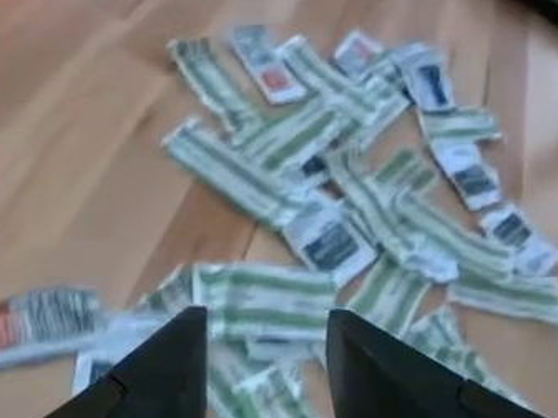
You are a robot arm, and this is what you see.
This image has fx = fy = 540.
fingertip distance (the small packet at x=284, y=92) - 287 mm.
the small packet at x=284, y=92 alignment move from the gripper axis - Right: 33 mm, up: 31 mm.
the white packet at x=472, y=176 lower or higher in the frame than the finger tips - Higher.
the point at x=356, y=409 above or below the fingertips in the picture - Below.
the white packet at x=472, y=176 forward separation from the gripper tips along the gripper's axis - 293 mm.
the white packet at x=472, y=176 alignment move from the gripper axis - Right: 175 mm, down: 29 mm.
